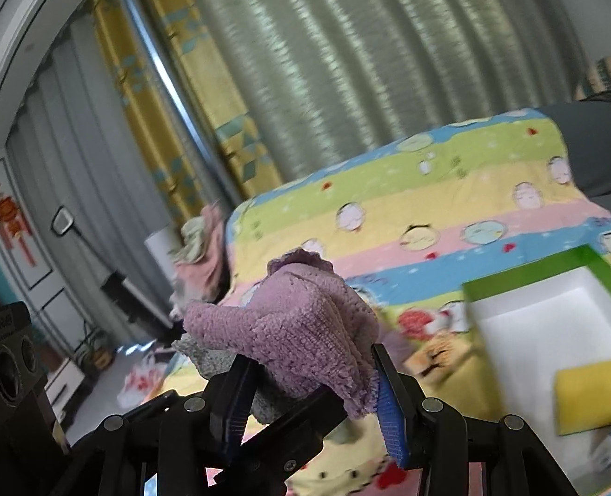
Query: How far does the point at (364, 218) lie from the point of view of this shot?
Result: 68 cm
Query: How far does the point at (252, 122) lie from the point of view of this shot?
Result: 108 cm
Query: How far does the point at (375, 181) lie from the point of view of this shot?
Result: 67 cm
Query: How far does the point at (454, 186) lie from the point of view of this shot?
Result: 59 cm
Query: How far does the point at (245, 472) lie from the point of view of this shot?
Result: 6 cm
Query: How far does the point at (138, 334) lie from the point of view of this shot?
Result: 176 cm
